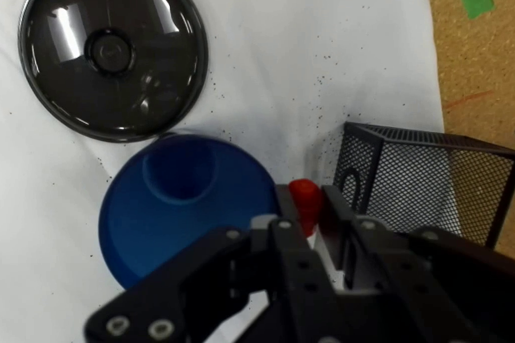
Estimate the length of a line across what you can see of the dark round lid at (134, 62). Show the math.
Real span: about 12.0 cm
Edges: (22, 62), (207, 62)
Span in pixels = 207 - 22 = 185 px
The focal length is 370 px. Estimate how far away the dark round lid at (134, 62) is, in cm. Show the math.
Distance from the camera = focal length * real span / span in pixels = 370 * 12.0 / 185 = 24.0 cm
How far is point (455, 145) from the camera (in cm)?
27.0
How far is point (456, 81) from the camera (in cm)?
29.7
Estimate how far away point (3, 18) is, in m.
0.235
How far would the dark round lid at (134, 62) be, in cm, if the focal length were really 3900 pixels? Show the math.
Distance from the camera = focal length * real span / span in pixels = 3900 * 12.0 / 185 = 253.0 cm
